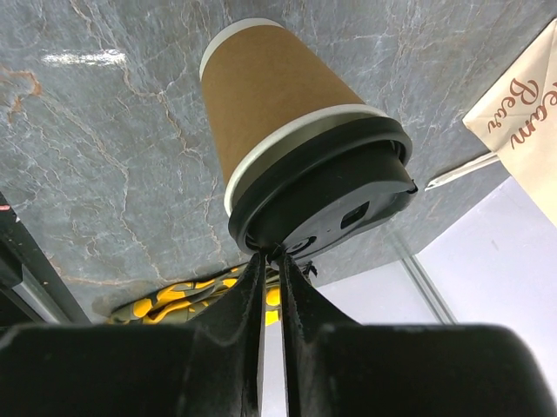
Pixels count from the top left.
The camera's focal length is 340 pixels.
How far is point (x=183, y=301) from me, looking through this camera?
Around 44.9 centimeters.

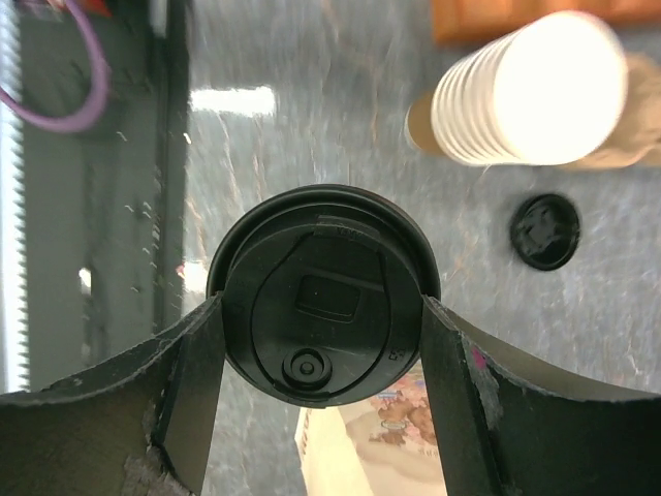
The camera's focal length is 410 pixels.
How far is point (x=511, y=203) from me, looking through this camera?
Around 46.3 centimeters.

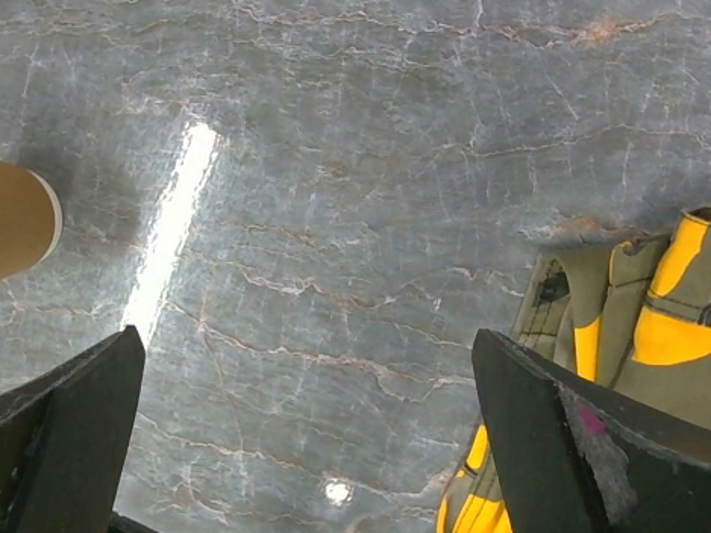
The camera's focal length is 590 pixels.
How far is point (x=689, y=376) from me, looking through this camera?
Around 28.3 centimeters.

